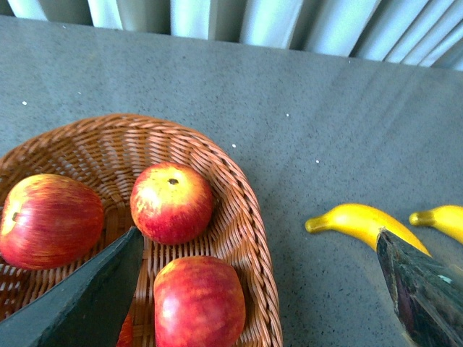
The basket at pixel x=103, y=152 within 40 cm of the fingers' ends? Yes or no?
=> yes
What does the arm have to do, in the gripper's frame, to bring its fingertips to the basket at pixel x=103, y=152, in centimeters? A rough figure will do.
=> In the end effector's own frame, reaching the basket at pixel x=103, y=152 takes a move of 14 cm to the left, 5 cm down and 19 cm forward.
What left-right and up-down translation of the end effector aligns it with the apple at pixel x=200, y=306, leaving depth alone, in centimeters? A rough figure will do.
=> Roughly 3 cm to the left and 9 cm down.
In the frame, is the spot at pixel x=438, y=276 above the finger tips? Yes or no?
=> No.
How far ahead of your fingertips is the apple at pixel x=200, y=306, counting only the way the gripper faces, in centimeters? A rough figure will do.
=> Around 4 cm to go.
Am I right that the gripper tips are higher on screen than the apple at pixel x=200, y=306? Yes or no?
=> Yes.
